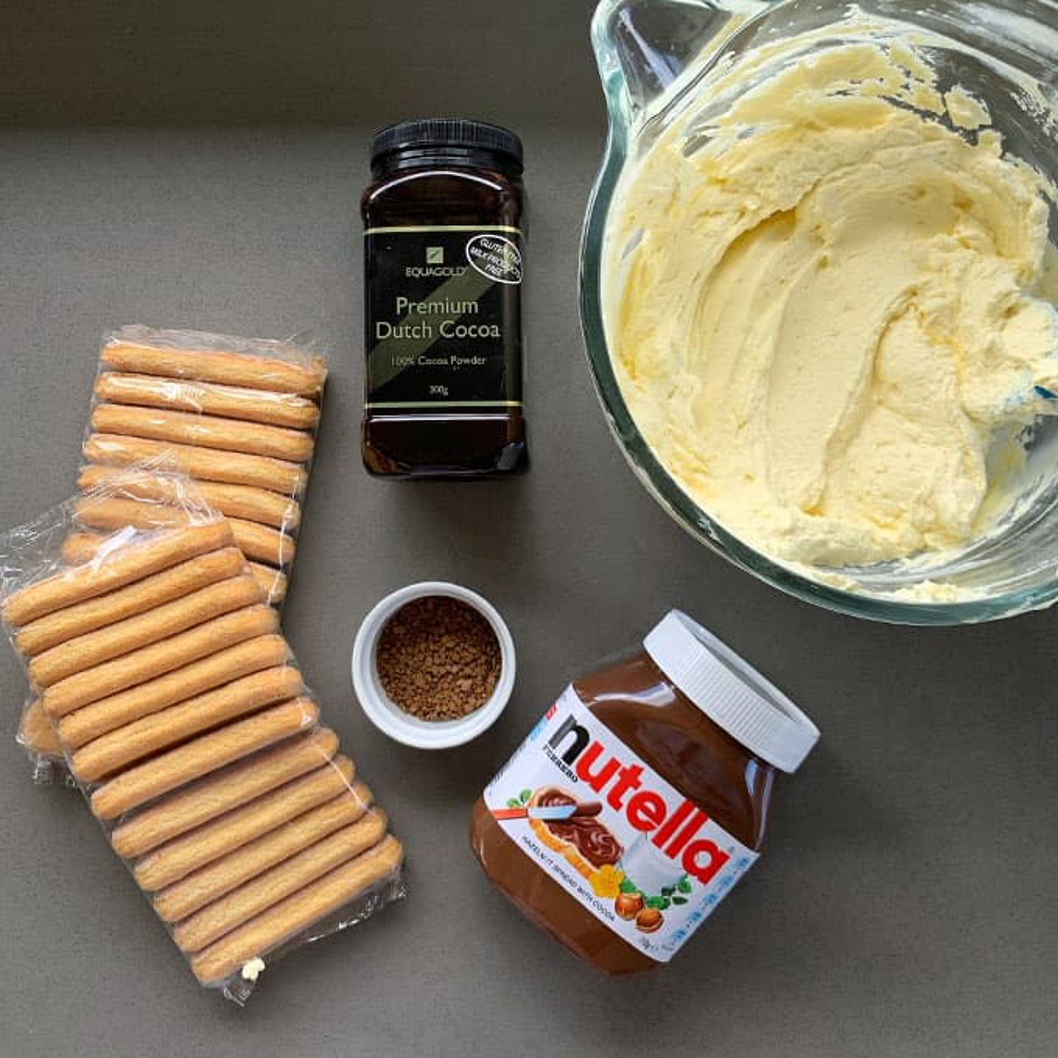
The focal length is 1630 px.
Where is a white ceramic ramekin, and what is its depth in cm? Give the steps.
Location: (392, 710)
Edge pixels: (409, 584), (444, 749)
Size in the image = √((444 - 409)² + (749 - 584)²) = 169 px
Actual size ≈ 7.3 cm
Depth = focal length × actual size / size in the image = 1630 × 7.3 / 169 = 70.4 cm
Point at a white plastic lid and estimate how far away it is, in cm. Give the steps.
Location: (732, 691)
Edge pixels: (657, 626), (805, 756)
Size in the image = √((805 - 657)² + (756 - 626)²) = 197 px
Actual size ≈ 7.9 cm
Depth = focal length × actual size / size in the image = 1630 × 7.9 / 197 = 65.4 cm
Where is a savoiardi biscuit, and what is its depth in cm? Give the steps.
Location: (185, 722)
Edge pixels: (70, 769), (301, 676)
Size in the image = √((301 - 70)² + (769 - 676)²) = 249 px
Actual size ≈ 10.5 cm
Depth = focal length × actual size / size in the image = 1630 × 10.5 / 249 = 68.7 cm
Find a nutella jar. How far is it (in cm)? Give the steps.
Location: (641, 797)
Edge pixels: (539, 924), (744, 663)
Size in the image = √((744 - 539)² + (924 - 663)²) = 332 px
Actual size ≈ 13.5 cm
Depth = focal length × actual size / size in the image = 1630 × 13.5 / 332 = 66.3 cm
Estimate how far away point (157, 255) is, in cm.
73.8
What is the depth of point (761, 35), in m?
0.65
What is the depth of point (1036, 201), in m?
0.66
